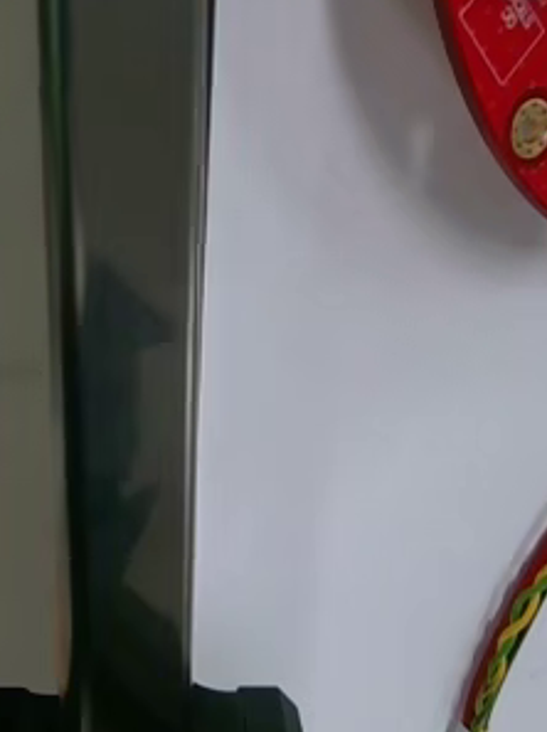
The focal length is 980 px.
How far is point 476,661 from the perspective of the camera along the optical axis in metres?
0.196

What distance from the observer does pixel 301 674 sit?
178 mm

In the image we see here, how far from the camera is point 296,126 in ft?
0.416

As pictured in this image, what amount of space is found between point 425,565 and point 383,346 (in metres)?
0.047

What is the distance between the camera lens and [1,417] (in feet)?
0.424

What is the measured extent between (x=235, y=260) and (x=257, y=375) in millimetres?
19

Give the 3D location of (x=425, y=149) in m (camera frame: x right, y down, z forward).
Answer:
(0.021, -0.030, 0.136)

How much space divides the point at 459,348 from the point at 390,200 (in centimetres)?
3.0

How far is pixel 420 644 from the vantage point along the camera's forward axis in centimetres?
18.8

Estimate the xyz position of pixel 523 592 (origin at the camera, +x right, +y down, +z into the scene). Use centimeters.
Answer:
(4.5, 4.1, 19.2)

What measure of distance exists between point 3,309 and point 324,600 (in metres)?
0.080

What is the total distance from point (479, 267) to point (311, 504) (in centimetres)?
4.5

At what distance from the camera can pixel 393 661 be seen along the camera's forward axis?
0.187 metres

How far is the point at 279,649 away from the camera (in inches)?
6.82

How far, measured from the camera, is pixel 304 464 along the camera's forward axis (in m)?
0.155

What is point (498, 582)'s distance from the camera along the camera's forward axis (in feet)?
0.617

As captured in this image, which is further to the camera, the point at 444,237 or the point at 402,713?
the point at 402,713

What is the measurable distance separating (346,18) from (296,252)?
3.2 centimetres

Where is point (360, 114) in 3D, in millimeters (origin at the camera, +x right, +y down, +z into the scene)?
(12, -34, 130)

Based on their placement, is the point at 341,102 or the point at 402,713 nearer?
the point at 341,102
